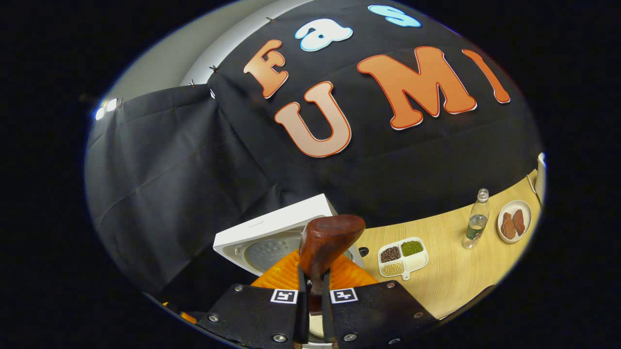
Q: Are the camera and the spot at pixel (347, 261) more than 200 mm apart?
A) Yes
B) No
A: B
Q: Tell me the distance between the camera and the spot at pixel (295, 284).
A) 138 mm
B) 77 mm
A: B
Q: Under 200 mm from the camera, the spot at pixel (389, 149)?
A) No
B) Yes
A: A
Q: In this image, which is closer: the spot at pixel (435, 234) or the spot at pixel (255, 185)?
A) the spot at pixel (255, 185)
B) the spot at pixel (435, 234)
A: B
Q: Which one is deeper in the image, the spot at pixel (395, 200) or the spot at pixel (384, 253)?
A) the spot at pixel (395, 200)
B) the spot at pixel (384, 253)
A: A
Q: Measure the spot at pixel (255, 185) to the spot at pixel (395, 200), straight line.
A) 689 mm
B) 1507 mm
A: A
